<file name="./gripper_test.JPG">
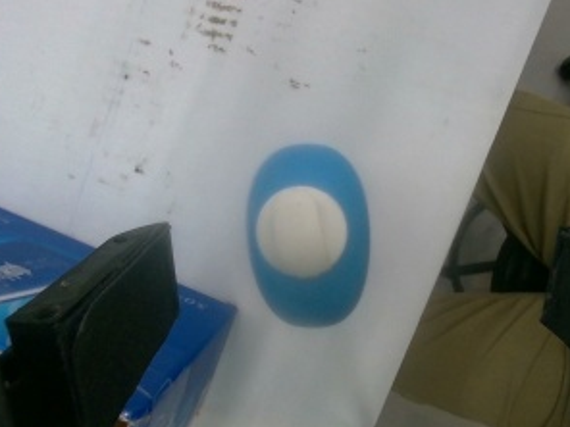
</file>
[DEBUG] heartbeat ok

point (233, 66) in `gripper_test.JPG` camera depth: 33.8 cm
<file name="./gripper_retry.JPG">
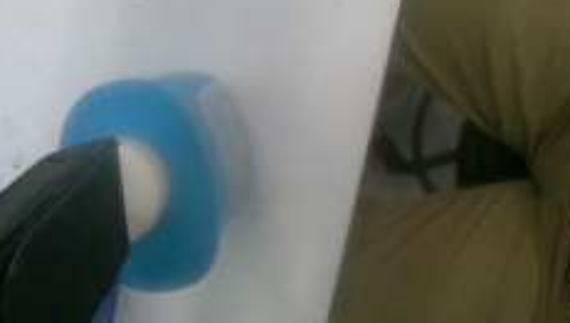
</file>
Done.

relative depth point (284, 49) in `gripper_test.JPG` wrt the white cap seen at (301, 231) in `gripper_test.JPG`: 19.0 cm
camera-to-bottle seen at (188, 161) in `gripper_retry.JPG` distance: 18.7 cm
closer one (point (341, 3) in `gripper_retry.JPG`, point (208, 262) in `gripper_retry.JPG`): point (208, 262) in `gripper_retry.JPG`
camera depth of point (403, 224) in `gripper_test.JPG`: 32.9 cm
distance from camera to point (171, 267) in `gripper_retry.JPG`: 19.8 cm
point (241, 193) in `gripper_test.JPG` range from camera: 34.2 cm
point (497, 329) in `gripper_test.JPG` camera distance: 46.8 cm
